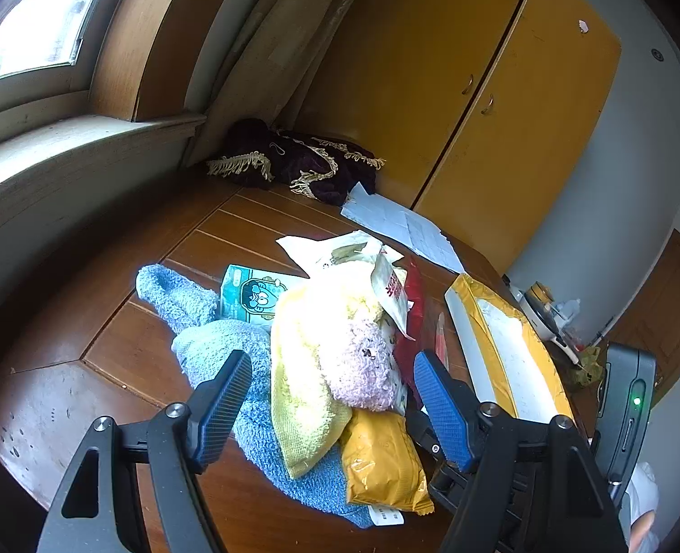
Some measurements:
further back: the spot at [386, 146] or the spot at [277, 380] - The spot at [386, 146]
distance camera to the spot at [151, 109] - 8.7 inches
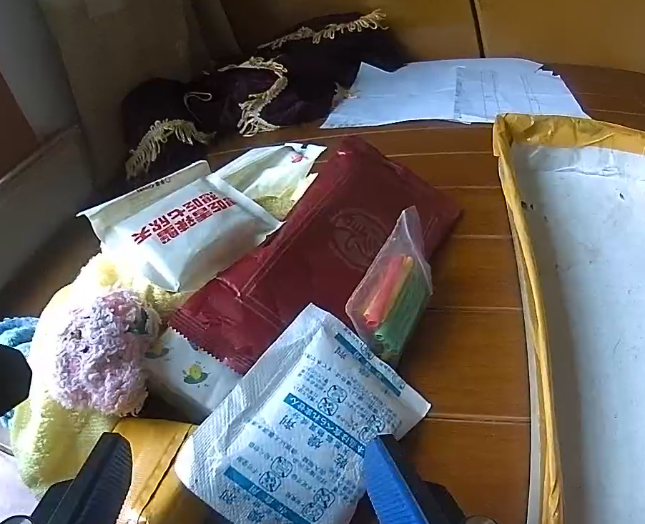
further back: the spot at [550, 481] or the spot at [332, 129] - The spot at [332, 129]
distance camera to the spot at [341, 198] - 8.8 inches
